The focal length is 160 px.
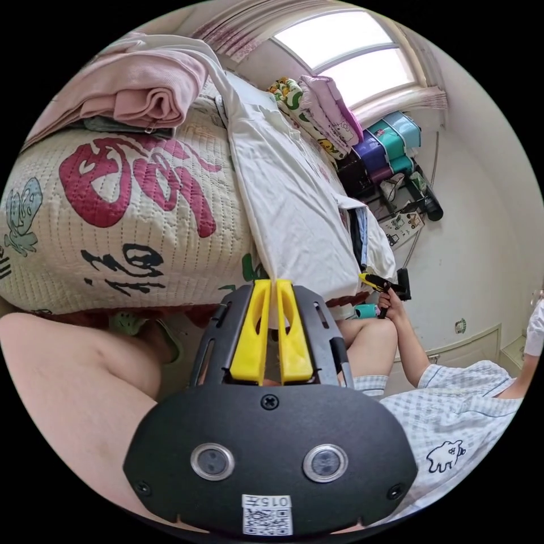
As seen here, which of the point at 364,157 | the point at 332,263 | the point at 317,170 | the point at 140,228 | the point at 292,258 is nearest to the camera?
the point at 140,228

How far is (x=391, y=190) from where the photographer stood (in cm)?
222.8

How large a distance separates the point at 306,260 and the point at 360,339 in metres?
0.586

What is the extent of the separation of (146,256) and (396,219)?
3.586 meters

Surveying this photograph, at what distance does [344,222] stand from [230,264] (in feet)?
3.324

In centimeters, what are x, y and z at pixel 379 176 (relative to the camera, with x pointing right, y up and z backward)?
(204.1, 194.5, -228.5)

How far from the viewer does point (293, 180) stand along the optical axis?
0.485 meters

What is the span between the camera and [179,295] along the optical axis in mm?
325

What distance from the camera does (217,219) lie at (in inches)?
9.72

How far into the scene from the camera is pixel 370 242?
0.921m

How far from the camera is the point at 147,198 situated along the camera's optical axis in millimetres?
161

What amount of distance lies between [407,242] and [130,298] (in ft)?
12.732

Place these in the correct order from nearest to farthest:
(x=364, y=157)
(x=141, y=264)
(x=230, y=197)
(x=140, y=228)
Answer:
(x=140, y=228), (x=141, y=264), (x=230, y=197), (x=364, y=157)

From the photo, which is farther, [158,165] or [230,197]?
[230,197]

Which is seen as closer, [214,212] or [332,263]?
[214,212]

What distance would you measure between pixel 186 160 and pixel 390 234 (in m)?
3.548

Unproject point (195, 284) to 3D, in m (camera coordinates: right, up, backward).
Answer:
(-0.159, -0.012, -0.305)

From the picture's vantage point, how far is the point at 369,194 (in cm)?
280.8

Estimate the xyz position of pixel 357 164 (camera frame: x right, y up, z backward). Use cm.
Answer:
(146.3, 195.2, -210.7)

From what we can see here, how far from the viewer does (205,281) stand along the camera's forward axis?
0.306 meters

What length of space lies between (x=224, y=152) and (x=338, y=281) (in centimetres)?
51.1

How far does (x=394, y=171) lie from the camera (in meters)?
2.135

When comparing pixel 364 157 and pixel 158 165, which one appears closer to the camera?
pixel 158 165
